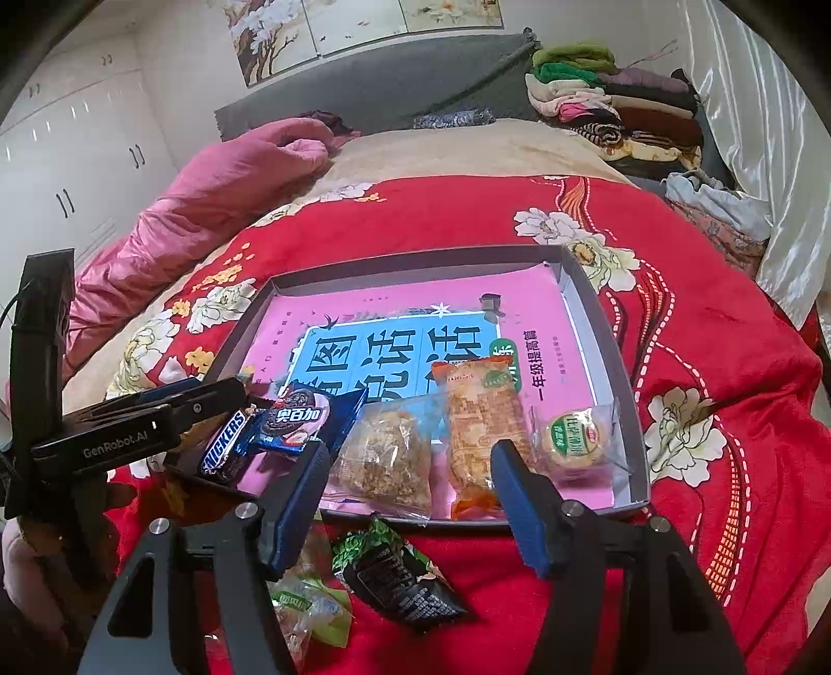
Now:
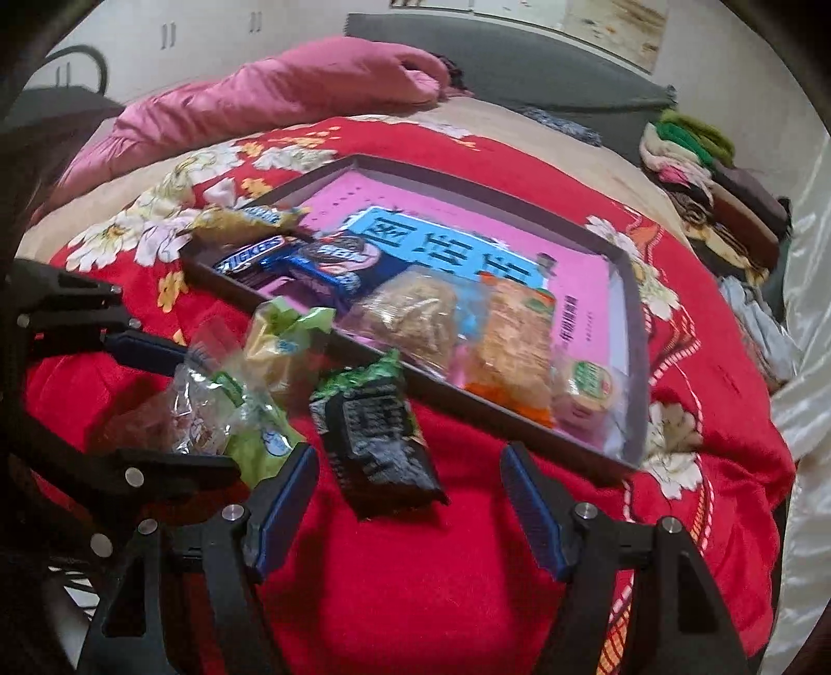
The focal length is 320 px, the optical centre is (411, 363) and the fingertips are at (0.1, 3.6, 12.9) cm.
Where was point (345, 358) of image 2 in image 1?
[343, 525]
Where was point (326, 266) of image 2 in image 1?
[289, 437]
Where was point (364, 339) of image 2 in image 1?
[349, 505]
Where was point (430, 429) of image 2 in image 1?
[440, 554]
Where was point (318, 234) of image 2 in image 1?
[272, 389]
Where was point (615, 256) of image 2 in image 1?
[556, 255]
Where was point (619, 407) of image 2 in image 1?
[611, 447]
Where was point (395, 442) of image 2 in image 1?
[411, 588]
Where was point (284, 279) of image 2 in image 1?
[261, 454]
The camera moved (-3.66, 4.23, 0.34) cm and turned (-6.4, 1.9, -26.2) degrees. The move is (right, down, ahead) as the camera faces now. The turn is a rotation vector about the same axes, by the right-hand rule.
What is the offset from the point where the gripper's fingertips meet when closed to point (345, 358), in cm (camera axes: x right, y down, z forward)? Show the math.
Match in image 1: (343, 525)
Lens distortion: too large to triangulate
Depth ≈ 14.1 cm
Right of the camera = (x − centre x) × depth / focal length = (345 − 411) × 14.1 / 320 = -2.9 cm
Down from the camera = (y − centre y) × depth / focal length = (358 − 363) × 14.1 / 320 = -0.2 cm
Offset = (right, down, depth) − fingertips = (-2.9, -0.2, 14.1) − (0.1, 3.6, 12.9) = (-3.0, -3.8, 1.2) cm
Between the fingers? no
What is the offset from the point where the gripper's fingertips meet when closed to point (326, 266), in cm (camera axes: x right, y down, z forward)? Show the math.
Match in image 1: (289, 437)
Lens distortion: too large to triangulate
Depth ≈ 17.2 cm
Right of the camera ≈ -4.9 cm
Down from the camera ≈ -5.6 cm
Offset = (right, down, depth) − fingertips = (-4.9, -5.6, 17.2) − (0.1, 3.6, 12.9) = (-5.0, -9.2, 4.3) cm
Between the fingers? no
